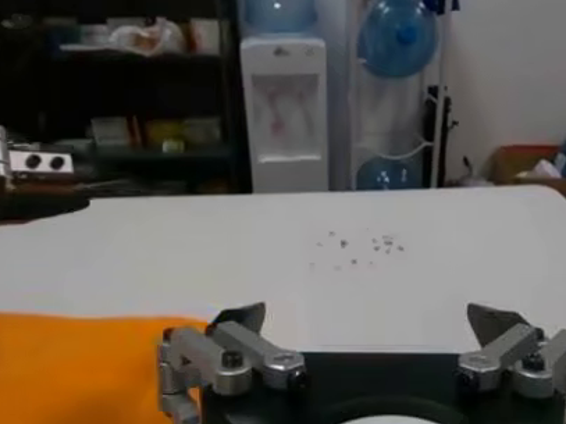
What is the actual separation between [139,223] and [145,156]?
129.0cm

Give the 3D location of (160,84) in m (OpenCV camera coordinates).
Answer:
(-0.501, -0.533, 1.966)

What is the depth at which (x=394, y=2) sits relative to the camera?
1539 millimetres

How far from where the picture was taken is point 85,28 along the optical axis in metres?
1.817

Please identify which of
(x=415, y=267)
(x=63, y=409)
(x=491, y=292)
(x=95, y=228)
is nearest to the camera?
(x=63, y=409)

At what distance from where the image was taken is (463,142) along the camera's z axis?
2.077m

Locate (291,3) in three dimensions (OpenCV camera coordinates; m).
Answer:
(0.032, -0.733, 1.592)

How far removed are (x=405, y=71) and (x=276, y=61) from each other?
1.482ft

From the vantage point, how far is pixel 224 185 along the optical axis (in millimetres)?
2141

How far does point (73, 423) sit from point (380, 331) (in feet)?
0.825

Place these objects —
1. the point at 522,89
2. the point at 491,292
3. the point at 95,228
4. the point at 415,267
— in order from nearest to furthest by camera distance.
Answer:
the point at 491,292
the point at 415,267
the point at 95,228
the point at 522,89

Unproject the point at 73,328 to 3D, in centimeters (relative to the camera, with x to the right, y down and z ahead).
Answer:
(-19.3, 10.8, 45.5)

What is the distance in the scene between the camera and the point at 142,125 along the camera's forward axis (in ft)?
6.592

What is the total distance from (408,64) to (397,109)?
0.525 meters

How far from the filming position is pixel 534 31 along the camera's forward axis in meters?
1.832

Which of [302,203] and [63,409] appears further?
[302,203]

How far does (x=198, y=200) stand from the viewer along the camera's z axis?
69.0 centimetres

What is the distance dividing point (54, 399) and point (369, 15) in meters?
1.513

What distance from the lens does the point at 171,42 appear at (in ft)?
5.369

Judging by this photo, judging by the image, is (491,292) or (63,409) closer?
(63,409)

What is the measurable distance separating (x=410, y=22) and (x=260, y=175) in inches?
30.58

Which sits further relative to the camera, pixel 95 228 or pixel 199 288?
pixel 95 228

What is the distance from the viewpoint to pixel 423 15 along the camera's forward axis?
1489mm
